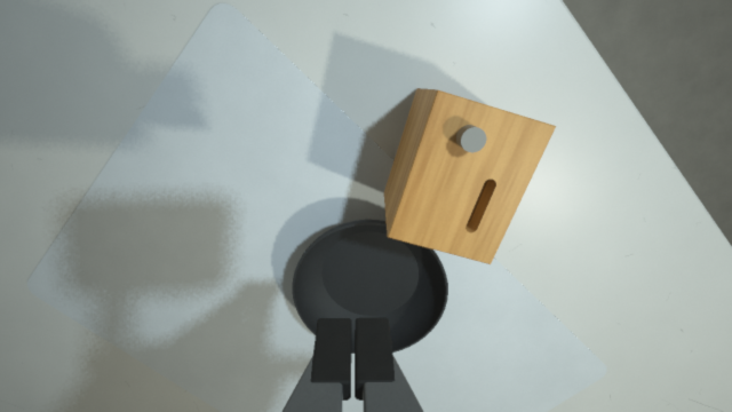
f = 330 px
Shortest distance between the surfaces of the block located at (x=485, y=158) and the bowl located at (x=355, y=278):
10 mm
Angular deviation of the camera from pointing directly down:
20°
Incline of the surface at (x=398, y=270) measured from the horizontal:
0°
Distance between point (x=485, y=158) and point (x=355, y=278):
130 mm
